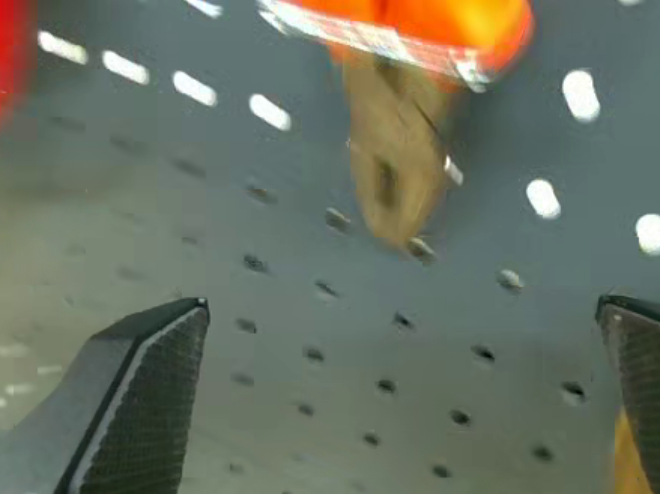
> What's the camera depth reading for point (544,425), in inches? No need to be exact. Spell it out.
Six inches.
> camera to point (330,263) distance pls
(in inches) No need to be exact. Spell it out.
Six inches.
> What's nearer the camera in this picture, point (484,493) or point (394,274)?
Point (394,274).
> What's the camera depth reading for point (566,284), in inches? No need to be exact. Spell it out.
Five inches.
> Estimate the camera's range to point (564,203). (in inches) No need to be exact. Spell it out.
Five inches.
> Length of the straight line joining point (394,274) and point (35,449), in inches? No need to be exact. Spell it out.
Four inches.
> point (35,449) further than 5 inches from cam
No.
